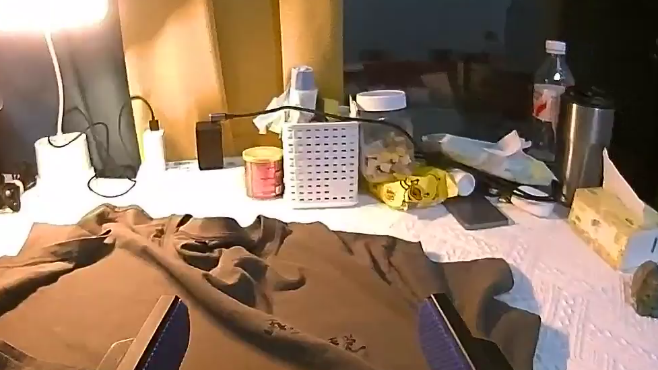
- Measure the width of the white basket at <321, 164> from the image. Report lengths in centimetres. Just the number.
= 9.3
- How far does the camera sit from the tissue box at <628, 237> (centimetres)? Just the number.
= 33.9
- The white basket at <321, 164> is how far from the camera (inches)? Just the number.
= 20.4
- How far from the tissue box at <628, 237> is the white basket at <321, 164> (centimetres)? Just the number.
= 37.7
